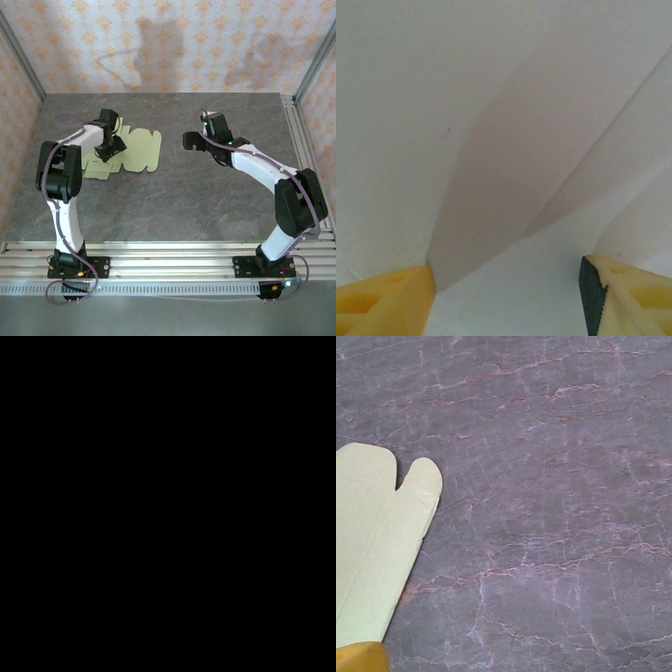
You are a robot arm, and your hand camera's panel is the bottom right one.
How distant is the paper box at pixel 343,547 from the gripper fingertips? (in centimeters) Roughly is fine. approx 26 centimeters
